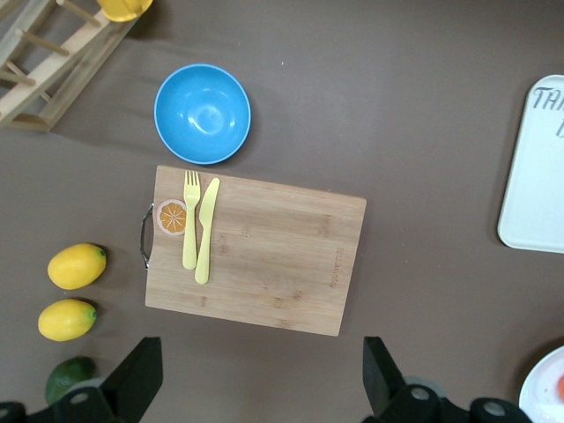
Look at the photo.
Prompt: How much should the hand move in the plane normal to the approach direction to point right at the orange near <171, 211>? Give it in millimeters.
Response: 168 millimeters left and 35 millimeters up

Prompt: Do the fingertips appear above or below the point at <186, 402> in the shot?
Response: above

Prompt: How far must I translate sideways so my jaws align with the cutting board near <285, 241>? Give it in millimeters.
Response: 10 millimeters right

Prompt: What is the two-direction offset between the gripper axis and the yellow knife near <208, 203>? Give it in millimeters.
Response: 109 millimeters left and 49 millimeters up

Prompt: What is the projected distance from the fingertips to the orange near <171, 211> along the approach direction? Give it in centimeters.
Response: 37.5 centimeters

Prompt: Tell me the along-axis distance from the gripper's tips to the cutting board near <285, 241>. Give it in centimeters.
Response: 38.0 centimeters

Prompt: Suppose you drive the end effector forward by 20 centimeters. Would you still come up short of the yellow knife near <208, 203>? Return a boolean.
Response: true

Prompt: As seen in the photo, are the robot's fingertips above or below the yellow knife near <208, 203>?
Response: below

